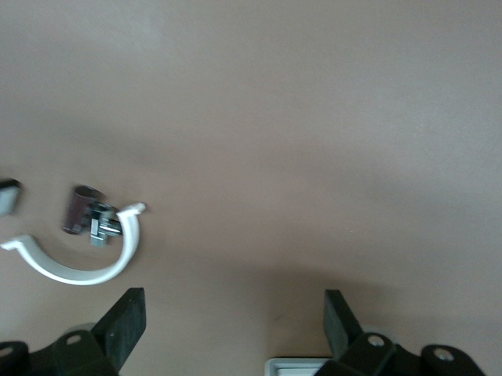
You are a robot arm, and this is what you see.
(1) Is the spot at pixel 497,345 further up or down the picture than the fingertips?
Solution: down
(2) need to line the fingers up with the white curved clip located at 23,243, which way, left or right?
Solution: left
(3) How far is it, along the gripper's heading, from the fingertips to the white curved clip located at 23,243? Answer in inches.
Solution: approximately 9.6 inches
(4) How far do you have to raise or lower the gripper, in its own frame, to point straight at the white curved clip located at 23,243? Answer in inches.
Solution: down: 1.2 inches
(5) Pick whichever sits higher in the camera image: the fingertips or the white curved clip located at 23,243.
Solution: the white curved clip located at 23,243
